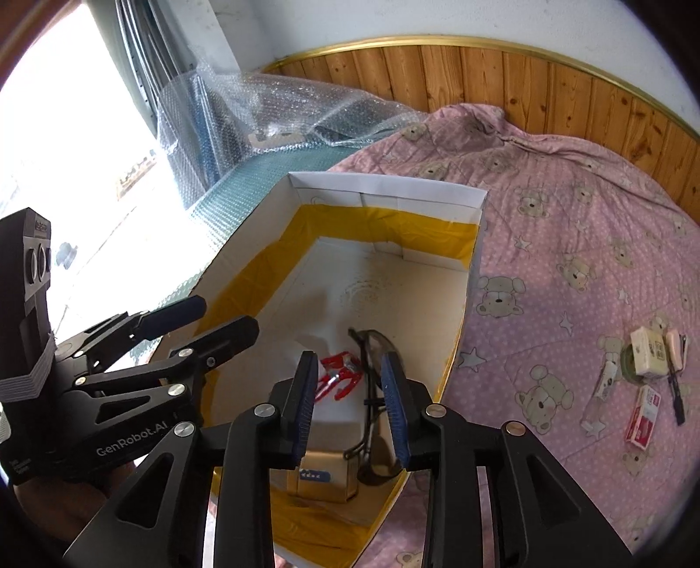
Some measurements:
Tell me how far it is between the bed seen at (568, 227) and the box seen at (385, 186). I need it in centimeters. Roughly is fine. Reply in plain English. The direct distance between the bed seen at (568, 227) and the box seen at (385, 186) works out to 30 cm.
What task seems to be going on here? Sorting small items with grippers
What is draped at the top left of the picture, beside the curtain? It is a sheet of clear bubble wrap.
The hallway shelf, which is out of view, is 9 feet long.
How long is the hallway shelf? 9 feet
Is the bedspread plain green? No, it is pink with teddy bears and stars on it.
